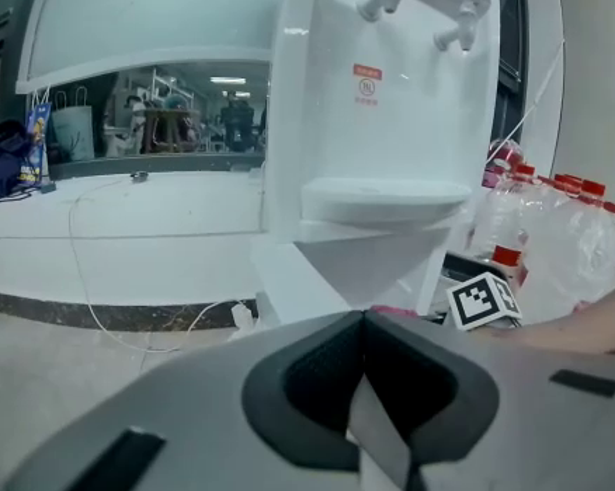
Query: From the camera's point of view, which is nearer: the spot at (340, 152) or the spot at (246, 226)?
Result: spot at (340, 152)
Query: Estimate the real-world distance between the spot at (516, 100) and the spot at (301, 96). Report lengths in cm.
Result: 161.7
Query: Checking: how far is the spot at (403, 44) from my camera right now (cm)?
Result: 15.9
Query: Find the distance between the spot at (254, 313) and the camera. Report lengths in cm.
Result: 57.2
Query: So how far away from us is the spot at (516, 100) in this picture (cm)?
Result: 72.2
Query: Estimate the distance from the camera to the spot at (289, 178). Report lengths in cm.
Result: 18.9
Query: In this picture, how far from the camera is the spot at (301, 96) (cm)?
Result: 15.5
